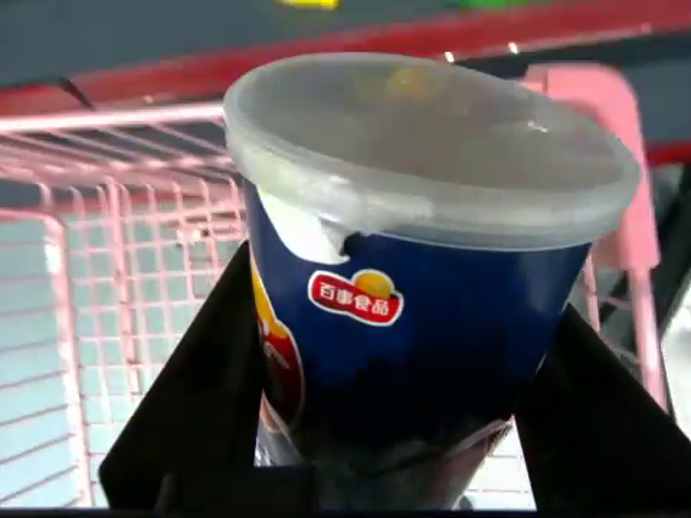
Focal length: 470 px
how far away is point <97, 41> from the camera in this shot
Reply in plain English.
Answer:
0.470 meters or so.
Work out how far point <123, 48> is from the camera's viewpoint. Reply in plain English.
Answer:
0.462 meters from the camera.
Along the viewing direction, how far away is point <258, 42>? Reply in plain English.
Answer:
The depth is 0.426 meters.
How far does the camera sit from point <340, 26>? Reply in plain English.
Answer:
0.400 meters from the camera.
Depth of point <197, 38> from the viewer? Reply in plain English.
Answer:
Depth: 0.439 meters.
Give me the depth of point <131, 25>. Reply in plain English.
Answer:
0.459 meters or so.
